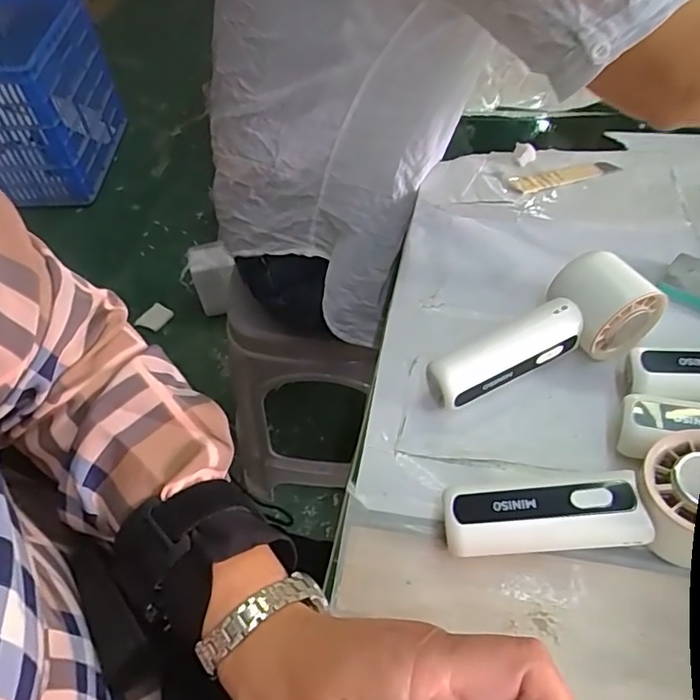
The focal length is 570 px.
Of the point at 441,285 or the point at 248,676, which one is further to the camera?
the point at 441,285

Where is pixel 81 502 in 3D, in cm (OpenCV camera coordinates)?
(-13.3, 7.5, 28.4)

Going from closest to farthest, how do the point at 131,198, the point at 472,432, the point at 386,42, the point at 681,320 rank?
the point at 472,432
the point at 681,320
the point at 386,42
the point at 131,198

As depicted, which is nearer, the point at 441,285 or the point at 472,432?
the point at 472,432

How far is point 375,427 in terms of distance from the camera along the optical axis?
0.373 metres

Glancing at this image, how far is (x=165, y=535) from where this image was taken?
10.63 inches

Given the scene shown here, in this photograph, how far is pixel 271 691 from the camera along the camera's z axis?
22.9 centimetres

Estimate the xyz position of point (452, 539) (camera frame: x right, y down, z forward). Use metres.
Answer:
(0.054, 0.101, 0.306)

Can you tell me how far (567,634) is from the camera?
0.292 metres

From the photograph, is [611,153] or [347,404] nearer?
[611,153]

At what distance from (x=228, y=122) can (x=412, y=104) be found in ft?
0.604

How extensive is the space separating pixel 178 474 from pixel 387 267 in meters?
0.340

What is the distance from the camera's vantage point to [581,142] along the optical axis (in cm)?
55.4

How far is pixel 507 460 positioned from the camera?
0.352m

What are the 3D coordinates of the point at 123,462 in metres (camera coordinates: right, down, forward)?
(-0.112, 0.056, 0.285)

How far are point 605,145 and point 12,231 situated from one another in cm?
51.0

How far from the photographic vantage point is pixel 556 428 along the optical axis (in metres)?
0.365

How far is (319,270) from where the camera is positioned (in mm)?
636

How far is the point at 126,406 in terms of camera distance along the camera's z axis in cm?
29.4

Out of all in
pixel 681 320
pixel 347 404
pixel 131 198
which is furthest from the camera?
pixel 131 198

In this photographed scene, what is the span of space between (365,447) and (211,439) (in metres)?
0.104

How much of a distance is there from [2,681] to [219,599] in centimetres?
12.3

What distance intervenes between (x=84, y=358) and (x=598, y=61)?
1.160 ft
